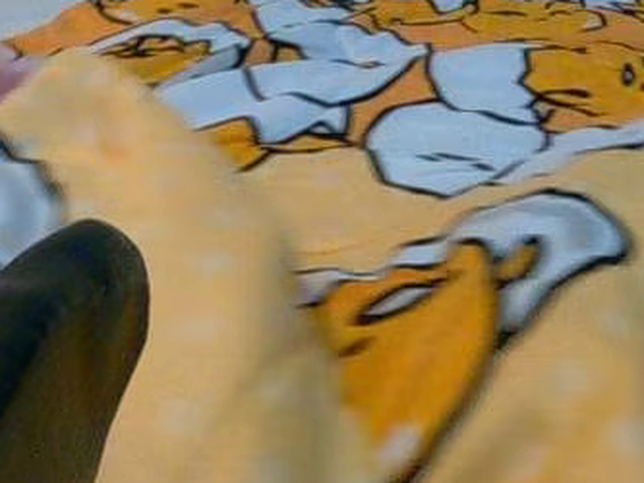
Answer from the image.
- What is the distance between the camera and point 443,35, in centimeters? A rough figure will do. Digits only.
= 64
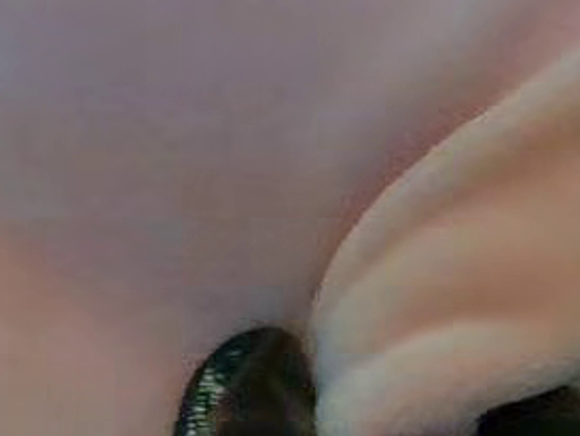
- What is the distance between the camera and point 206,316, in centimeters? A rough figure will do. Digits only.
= 10
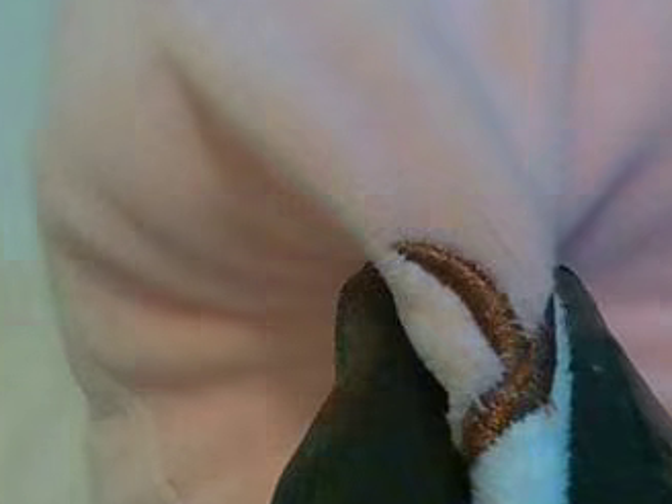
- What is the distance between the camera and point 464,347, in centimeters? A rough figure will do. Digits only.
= 6
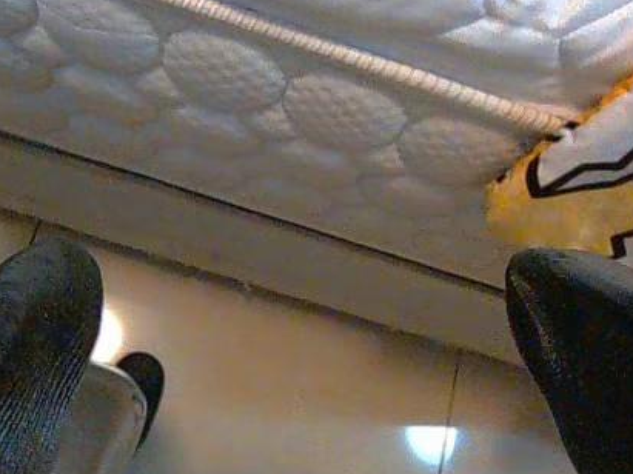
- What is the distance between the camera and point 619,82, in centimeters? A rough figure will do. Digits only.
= 29
